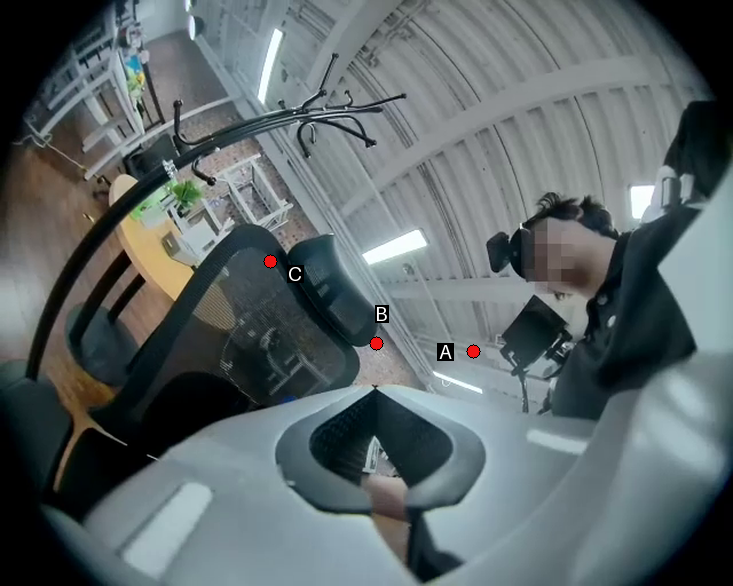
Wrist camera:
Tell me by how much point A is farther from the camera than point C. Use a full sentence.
With point C set to zero depth, point A sits at 2.37 metres.
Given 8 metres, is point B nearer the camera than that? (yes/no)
yes
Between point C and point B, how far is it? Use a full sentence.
The estimated distance from point C to point B is 3.47 metres.
